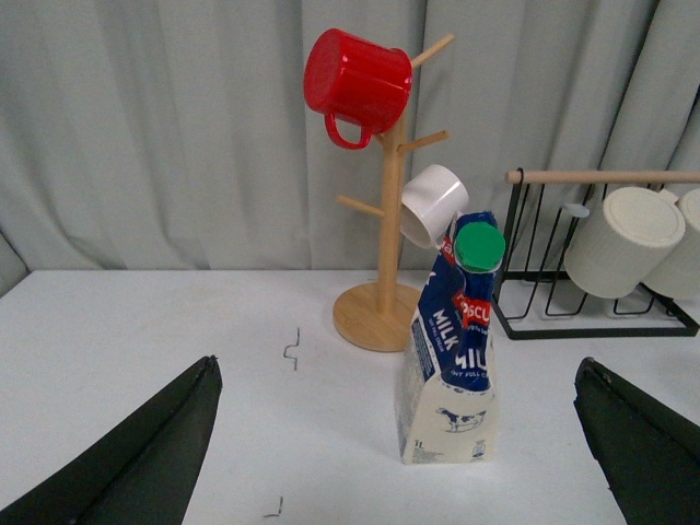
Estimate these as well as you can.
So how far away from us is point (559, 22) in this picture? 44.3cm.
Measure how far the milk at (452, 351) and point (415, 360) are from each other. 5.4cm.
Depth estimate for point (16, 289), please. 58.9cm.
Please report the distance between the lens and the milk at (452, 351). 30.3cm.
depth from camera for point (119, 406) 41.9cm.
